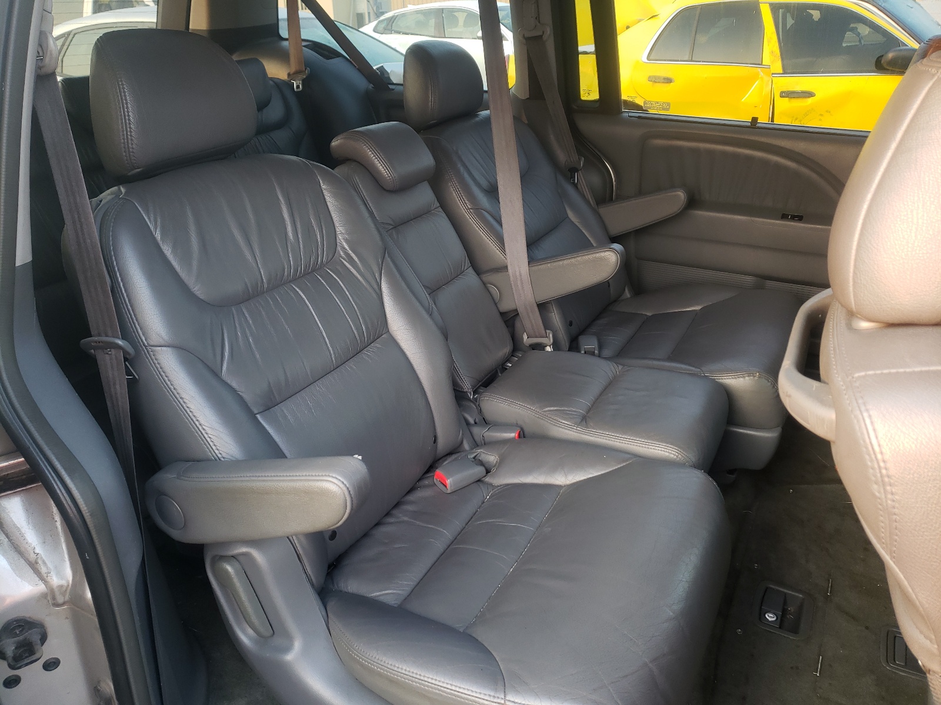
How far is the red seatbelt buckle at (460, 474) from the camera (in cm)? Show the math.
Edges: (435, 483), (480, 462)
Real size: about 8.4 cm
Size in pixels = sqrt((480 - 435)^2 + (483 - 462)^2) = 50 px
Focal length: about 710 px
Distance from the camera = focal length * real size / size in pixels = 710 * 8.4 / 50 = 119.3 cm
